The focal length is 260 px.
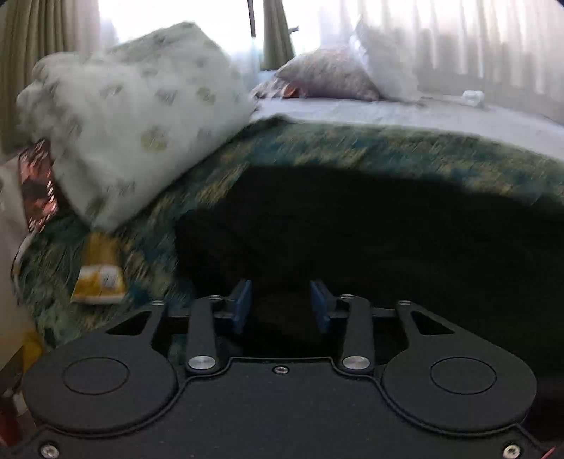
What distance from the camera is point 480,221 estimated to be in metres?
0.157

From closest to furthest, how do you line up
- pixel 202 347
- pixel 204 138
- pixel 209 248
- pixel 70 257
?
pixel 202 347 → pixel 209 248 → pixel 70 257 → pixel 204 138

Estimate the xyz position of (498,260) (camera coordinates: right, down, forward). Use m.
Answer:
(0.152, 0.026, 0.135)

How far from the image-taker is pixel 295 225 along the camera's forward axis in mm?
189

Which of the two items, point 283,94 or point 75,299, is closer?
point 75,299

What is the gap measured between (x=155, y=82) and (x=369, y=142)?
367mm

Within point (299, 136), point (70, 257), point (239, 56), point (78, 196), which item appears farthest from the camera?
point (239, 56)

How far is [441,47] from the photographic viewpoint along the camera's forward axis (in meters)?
1.060

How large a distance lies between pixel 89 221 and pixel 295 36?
1.671m

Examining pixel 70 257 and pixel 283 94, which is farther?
pixel 283 94

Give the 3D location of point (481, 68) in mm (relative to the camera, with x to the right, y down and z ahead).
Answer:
(1169, -892, 992)

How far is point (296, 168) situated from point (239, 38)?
157.1 centimetres

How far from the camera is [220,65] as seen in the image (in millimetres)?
472

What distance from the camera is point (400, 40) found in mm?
1163

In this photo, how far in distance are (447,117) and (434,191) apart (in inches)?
25.09

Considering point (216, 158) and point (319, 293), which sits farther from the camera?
point (216, 158)

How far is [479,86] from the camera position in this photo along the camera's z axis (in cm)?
105.6

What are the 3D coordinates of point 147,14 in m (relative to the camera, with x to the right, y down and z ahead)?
(-0.572, -0.895, 0.760)

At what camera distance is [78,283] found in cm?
16.7

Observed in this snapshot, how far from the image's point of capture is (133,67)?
0.343 meters

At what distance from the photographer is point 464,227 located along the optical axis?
0.157 m

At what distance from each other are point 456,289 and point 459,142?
0.400m

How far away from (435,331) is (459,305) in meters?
0.073
